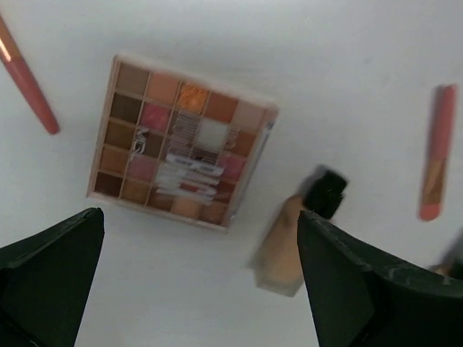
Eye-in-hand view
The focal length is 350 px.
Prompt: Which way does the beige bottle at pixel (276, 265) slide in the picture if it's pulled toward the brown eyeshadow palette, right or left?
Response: Left

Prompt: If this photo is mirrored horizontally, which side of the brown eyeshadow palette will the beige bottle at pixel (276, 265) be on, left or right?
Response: Left

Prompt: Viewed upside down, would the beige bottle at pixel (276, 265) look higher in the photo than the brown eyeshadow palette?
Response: Yes

